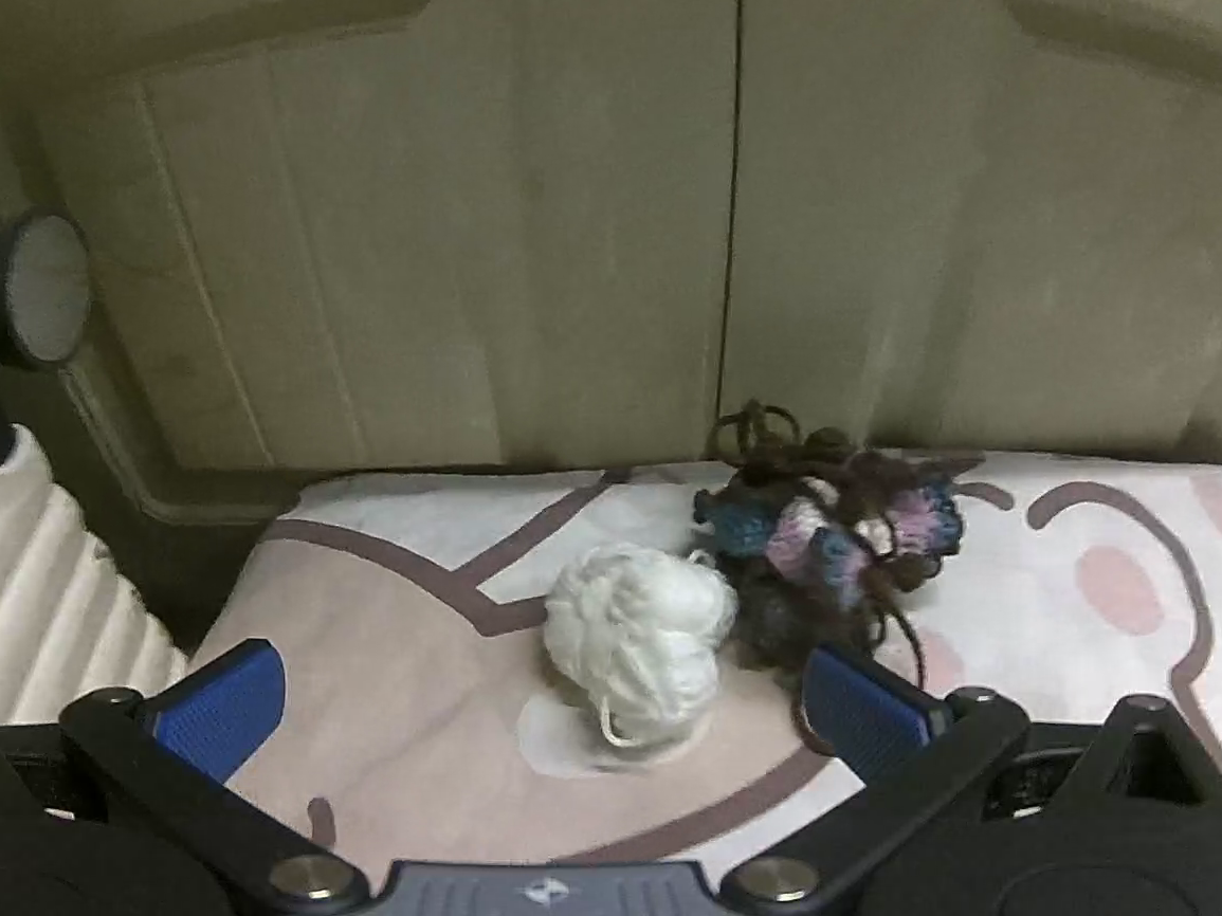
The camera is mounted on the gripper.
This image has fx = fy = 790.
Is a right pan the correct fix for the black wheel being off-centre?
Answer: no
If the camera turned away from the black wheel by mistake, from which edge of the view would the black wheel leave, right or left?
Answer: left
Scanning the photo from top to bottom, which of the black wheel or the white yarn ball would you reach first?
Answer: the black wheel
